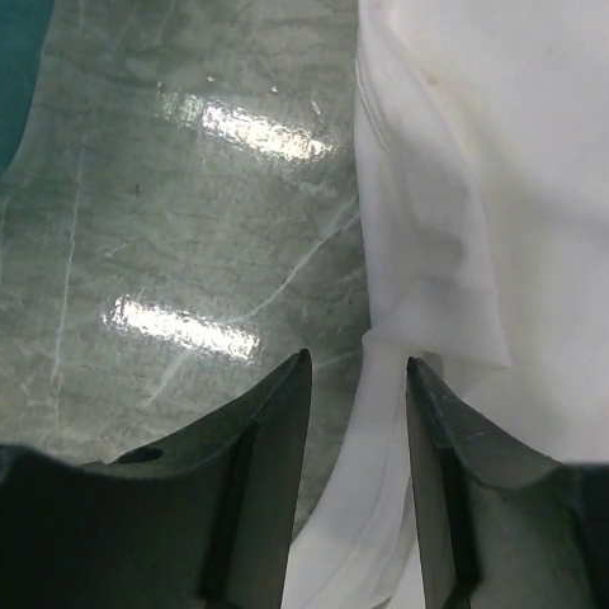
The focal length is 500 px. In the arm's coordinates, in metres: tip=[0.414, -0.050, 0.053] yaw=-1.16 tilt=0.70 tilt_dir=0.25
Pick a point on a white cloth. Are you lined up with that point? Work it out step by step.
White cloth: at (558, 149)
Spot straight below the gripper: (349, 334)
Error right in the picture ~ 0.075 m
Error up in the picture ~ 0.068 m
Picture right, in the arm's axes = (cos(yaw), sin(yaw)) = (cos(-1.16), sin(-1.16)) = (0.399, -0.917)
Picture up, in the arm's axes = (-sin(yaw), cos(yaw)) = (0.917, 0.399)
Move = error right * picture right + error up * picture up = 0.075 * (0.399, -0.917) + 0.068 * (0.917, 0.399) = (0.092, -0.042) m
Target = tip + move = (0.414, -0.050) + (0.092, -0.042) = (0.506, -0.092) m
Distance to move = sqrt(0.092**2 + (-0.042)**2) = 0.101 m
Lined up (within 0.02 m)? 0.101 >= 0.02, so no
